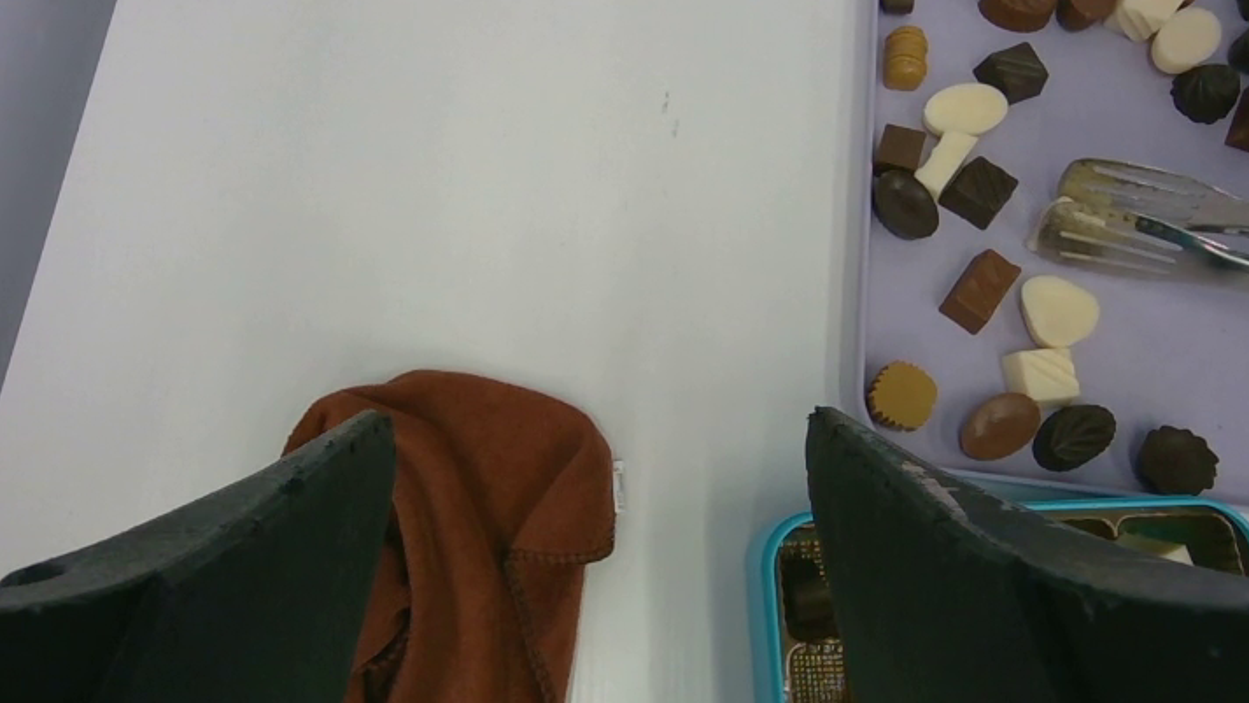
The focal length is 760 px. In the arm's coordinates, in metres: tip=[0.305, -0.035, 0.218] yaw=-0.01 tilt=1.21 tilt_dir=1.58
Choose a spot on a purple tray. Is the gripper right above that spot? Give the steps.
Purple tray: at (1211, 362)
Going straight down, the gripper lands at: (632, 515)
Offset right in the image: about 0.269 m
Offset up in the image: about 0.064 m
Image right, in the arm's axes = (cos(yaw), sin(yaw)) = (cos(-0.01), sin(-0.01)) = (1.000, -0.010)
Image up, in the arm's axes = (-sin(yaw), cos(yaw)) = (0.010, 1.000)
Move = offset right * image right + offset up * image up = 0.269 * (1.000, -0.010) + 0.064 * (0.010, 1.000) = (0.270, 0.061) m
Goal = tip + move = (0.305, -0.035) + (0.270, 0.061) = (0.575, 0.026) m
Distance to move = sqrt(0.270^2 + 0.061^2) = 0.277 m
Lined up (within 0.02 m)? 0.277 >= 0.02, so no
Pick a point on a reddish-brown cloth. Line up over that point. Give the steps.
Reddish-brown cloth: at (505, 519)
Going straight down, the gripper lands at: (632, 515)
Offset right in the image: about -0.057 m
Offset up in the image: about -0.002 m
Image right, in the arm's axes = (cos(yaw), sin(yaw)) = (cos(-0.01), sin(-0.01)) = (1.000, -0.010)
Image up, in the arm's axes = (-sin(yaw), cos(yaw)) = (0.010, 1.000)
Move = offset right * image right + offset up * image up = -0.057 * (1.000, -0.010) + (-0.002) * (0.010, 1.000) = (-0.057, -0.001) m
Goal = tip + move = (0.305, -0.035) + (-0.057, -0.001) = (0.248, -0.036) m
Distance to move = sqrt((-0.057)^2 + (-0.001)^2) = 0.057 m
Lined up before the move (within 0.02 m)? 0.057 >= 0.02, so no
